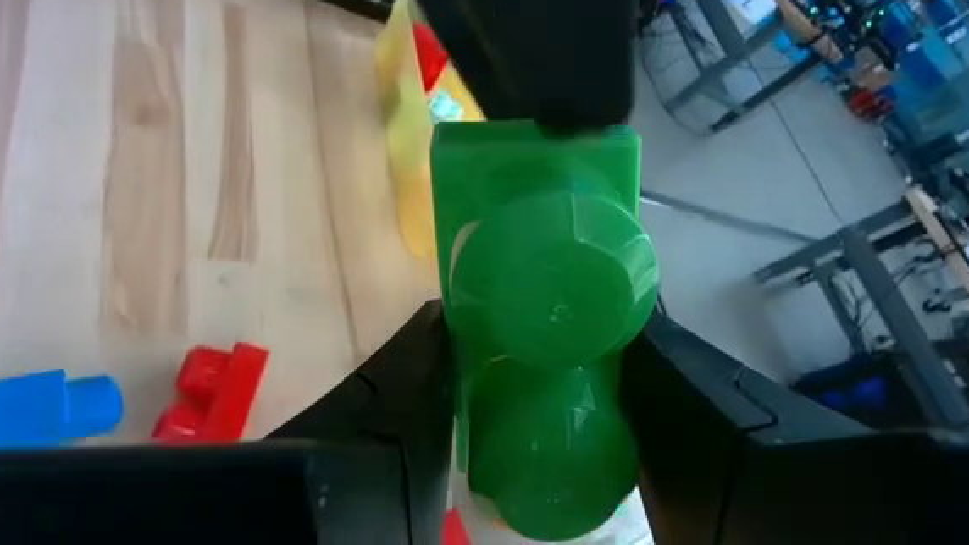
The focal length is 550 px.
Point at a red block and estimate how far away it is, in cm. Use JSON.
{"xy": [205, 418], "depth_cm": 26.7}
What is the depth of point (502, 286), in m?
0.071
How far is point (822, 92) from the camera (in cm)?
510.4
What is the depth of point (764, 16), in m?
2.949
